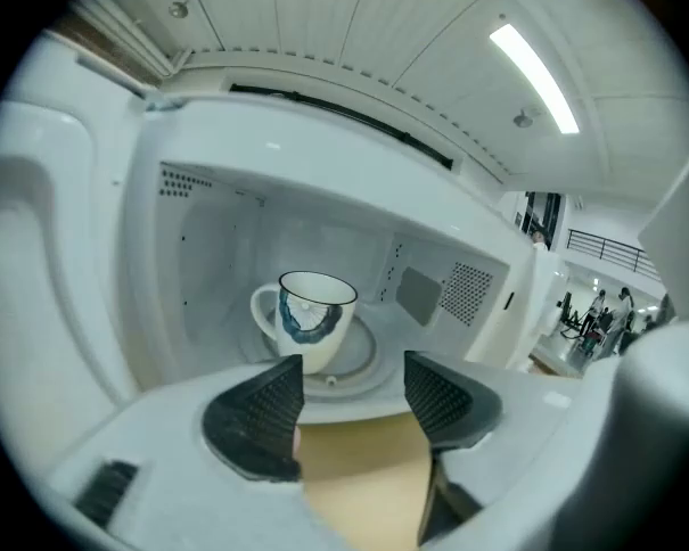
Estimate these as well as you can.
Q1. In this picture, how far from the camera is the cup at (313, 320)?
A1. In camera coordinates, the cup at (313, 320) has a depth of 0.139 m.

Q2. Would you say the spot at (413, 171) or the round turntable at (363, 352) is farther from the camera?
A2. Between the spot at (413, 171) and the round turntable at (363, 352), the object deeper in the scene is the round turntable at (363, 352).

Q3. The spot at (329, 310): less than 0.3 m from camera?
A3. Yes.

Q4. Which is farther out, the spot at (395, 322) or the spot at (375, 229)?
A4. Between the spot at (395, 322) and the spot at (375, 229), the object deeper in the scene is the spot at (375, 229).

Q5. Find the distance between the spot at (222, 173) and the camera.
A5. The z-distance from the camera to the spot at (222, 173) is 0.079 m.

Q6. distance from camera to the spot at (259, 274)?
A6. The spot at (259, 274) lies at roughly 0.335 m from the camera.

